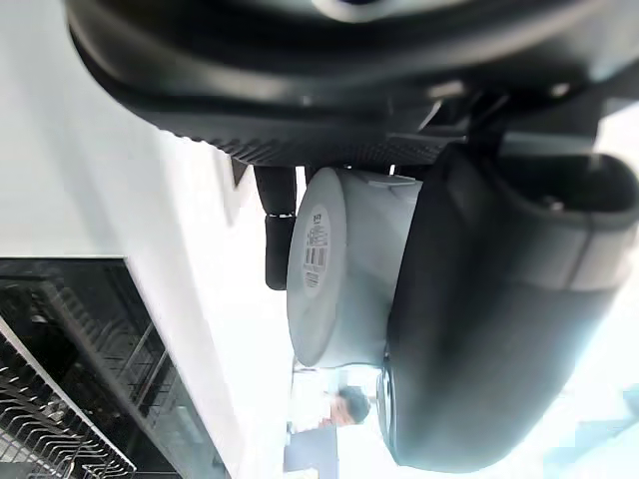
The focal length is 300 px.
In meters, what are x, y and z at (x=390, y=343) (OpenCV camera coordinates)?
(0.013, 0.021, 0.068)

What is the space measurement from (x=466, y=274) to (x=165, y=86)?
0.184ft

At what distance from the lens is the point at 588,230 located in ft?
0.127

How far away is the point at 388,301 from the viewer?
0.068 m

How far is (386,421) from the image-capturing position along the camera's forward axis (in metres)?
0.073

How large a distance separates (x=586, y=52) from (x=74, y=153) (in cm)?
23.7

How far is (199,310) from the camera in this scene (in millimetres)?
243

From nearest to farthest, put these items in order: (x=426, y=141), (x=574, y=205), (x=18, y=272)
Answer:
(x=574, y=205) < (x=426, y=141) < (x=18, y=272)

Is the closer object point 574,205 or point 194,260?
point 574,205

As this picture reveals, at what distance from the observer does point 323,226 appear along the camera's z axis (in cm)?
8.0

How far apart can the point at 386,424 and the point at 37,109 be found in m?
0.237

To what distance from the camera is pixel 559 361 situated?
49mm

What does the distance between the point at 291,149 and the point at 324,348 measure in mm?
49

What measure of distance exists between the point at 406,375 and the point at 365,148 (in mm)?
52

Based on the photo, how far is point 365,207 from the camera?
0.231ft

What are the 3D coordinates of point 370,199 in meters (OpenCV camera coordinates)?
(0.009, -0.013, 0.072)

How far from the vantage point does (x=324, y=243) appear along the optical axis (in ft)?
0.255

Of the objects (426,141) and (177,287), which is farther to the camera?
(177,287)

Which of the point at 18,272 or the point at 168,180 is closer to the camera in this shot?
the point at 168,180

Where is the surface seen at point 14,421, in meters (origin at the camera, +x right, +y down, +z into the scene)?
(-0.463, 0.244, 0.415)

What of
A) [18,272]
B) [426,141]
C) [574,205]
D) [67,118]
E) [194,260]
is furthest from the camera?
[18,272]

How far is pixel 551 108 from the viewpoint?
4.5 cm
